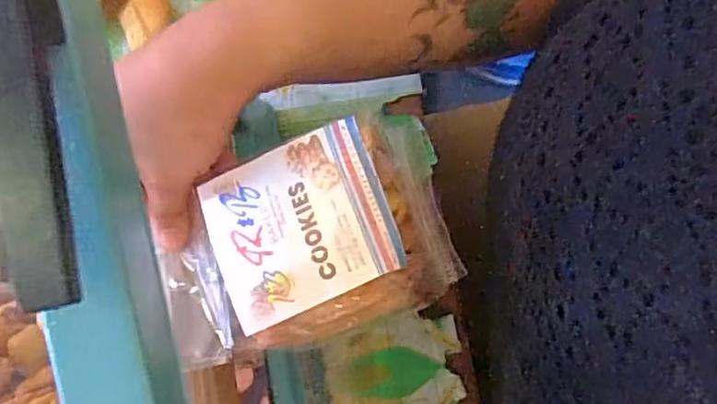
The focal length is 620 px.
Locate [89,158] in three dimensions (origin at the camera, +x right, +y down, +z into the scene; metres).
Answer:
(-0.086, -0.014, 0.201)

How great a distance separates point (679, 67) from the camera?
0.643 feet

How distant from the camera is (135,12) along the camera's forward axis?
0.43 meters

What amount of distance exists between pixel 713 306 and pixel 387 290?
0.367ft

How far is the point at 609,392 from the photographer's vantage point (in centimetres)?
20.0

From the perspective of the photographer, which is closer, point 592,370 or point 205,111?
point 592,370

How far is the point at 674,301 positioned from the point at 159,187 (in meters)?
0.20

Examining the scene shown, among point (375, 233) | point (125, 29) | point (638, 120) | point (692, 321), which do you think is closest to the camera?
point (692, 321)

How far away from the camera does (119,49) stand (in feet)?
1.46

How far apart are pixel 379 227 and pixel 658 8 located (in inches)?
4.86

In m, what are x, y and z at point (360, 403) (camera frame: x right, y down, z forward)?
(0.001, 0.117, 0.364)

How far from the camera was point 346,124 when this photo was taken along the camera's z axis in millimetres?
262

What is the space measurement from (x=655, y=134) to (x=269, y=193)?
5.76 inches

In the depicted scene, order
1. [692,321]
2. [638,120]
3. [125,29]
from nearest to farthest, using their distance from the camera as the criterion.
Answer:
[692,321]
[638,120]
[125,29]

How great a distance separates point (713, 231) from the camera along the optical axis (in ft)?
0.59

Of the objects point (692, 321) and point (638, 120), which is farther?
point (638, 120)

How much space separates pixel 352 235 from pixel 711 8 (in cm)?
14.3

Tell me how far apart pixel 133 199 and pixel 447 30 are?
0.16 meters

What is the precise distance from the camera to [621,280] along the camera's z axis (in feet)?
0.66

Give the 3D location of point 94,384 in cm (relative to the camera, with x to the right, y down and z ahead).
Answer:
(-8.5, 5.8, 20.0)

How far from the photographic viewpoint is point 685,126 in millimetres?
191

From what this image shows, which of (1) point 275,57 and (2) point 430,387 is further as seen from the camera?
(2) point 430,387

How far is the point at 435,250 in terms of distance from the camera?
0.900ft
